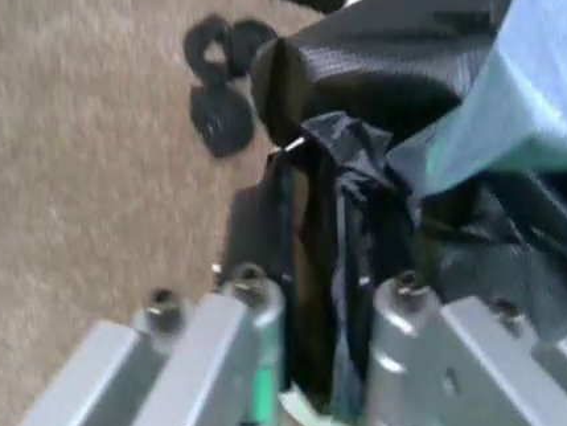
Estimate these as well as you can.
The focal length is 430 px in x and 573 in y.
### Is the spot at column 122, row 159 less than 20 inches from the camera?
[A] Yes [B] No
A

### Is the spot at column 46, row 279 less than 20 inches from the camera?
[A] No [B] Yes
B

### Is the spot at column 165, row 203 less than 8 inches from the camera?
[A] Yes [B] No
B

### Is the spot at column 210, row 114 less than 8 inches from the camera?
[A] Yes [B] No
B

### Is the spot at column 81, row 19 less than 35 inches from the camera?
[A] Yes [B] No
A

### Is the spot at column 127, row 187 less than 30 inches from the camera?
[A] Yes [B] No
A

